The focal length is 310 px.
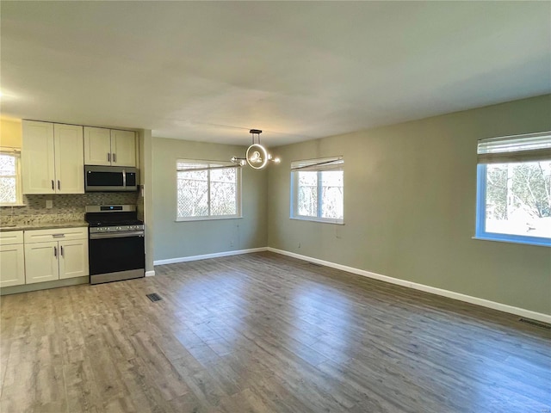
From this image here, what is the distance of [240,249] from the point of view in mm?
7277

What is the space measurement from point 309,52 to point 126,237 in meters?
4.26

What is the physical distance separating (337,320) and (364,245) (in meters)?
2.13

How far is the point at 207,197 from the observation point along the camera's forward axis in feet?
22.2

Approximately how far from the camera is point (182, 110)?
4055 mm

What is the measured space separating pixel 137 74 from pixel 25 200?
358 centimetres

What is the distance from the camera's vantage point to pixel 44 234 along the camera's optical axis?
464 cm

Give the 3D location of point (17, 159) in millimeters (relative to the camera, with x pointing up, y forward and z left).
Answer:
(735, 4898, 4038)

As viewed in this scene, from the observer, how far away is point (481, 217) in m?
4.03

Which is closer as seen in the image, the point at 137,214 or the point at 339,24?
the point at 339,24

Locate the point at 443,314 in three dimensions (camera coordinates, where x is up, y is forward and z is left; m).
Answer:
(-1.28, 3.71, -2.00)

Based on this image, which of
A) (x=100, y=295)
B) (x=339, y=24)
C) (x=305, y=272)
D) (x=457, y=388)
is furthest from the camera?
(x=305, y=272)

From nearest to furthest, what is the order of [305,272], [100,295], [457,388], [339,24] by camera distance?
[339,24]
[457,388]
[100,295]
[305,272]

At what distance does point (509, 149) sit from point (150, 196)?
5279 mm

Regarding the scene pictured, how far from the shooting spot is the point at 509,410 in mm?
2098

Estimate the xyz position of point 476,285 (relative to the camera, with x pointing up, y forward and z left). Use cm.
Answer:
(-101, 402, -258)

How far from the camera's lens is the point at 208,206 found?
6.79 meters

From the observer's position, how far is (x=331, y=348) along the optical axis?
294 centimetres

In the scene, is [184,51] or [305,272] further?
[305,272]

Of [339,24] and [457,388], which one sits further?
[457,388]

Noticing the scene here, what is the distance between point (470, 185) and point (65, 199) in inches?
242

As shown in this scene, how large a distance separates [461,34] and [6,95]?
14.4ft

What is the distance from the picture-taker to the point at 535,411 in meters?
2.09
